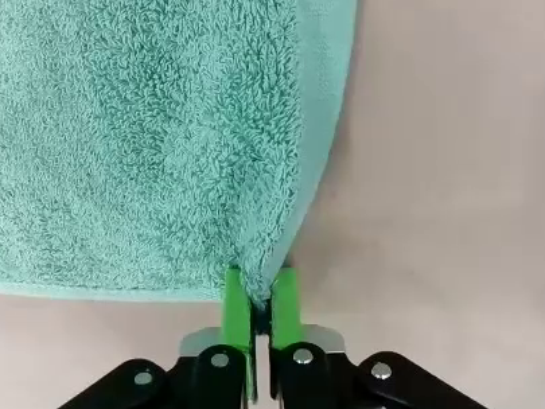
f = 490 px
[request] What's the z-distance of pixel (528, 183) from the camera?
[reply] 5.5 in
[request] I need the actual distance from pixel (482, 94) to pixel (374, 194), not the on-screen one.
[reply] 1.7 in
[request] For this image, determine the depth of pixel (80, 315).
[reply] 6.8 in
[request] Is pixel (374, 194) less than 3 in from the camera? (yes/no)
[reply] No
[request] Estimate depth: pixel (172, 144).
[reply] 5.5 in
